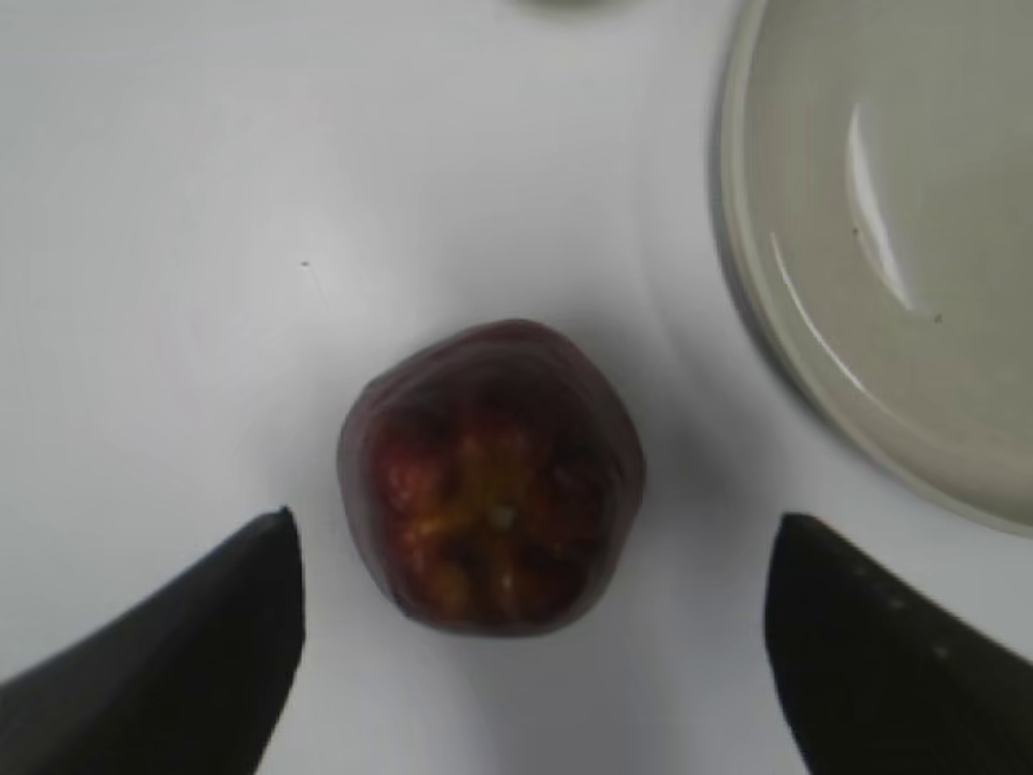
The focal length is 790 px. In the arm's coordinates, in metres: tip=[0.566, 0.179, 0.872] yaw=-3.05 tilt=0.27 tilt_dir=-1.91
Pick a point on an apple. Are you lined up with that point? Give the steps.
Apple: pixel (493, 475)
Where the gripper would land: (511, 509)
Offset right in the image ≈ -0.003 m
Offset up in the image ≈ 0.006 m
Image right, in the arm's axes = (cos(yaw), sin(yaw)) = (cos(-3.05), sin(-3.05)) = (-0.996, -0.091)
Image up, in the arm's axes = (-sin(yaw), cos(yaw)) = (0.091, -0.996)
Move = offset right × image right + offset up × image up = -0.003 × (-0.996, -0.091) + 0.006 × (0.091, -0.996) = (0.004, -0.006) m
New position = tip + move = (0.566, 0.179) + (0.004, -0.006) = (0.570, 0.173) m
Length of the move = √(0.004² + (-0.006)²) = 0.007 m
Lined up (within 0.02 m)? 0.007 < 0.02, so yes
